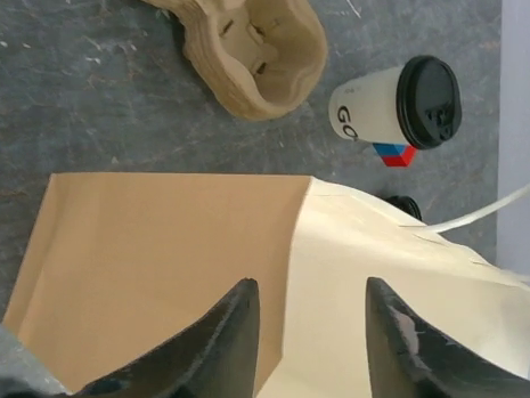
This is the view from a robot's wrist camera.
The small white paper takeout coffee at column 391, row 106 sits 34 centimeters from the gripper's fingertips.
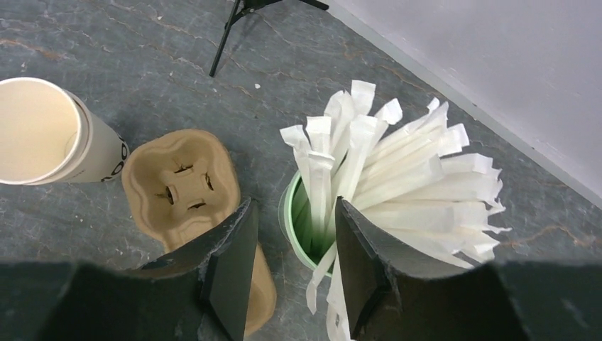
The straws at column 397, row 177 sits 9 centimeters from the gripper's fingertips.
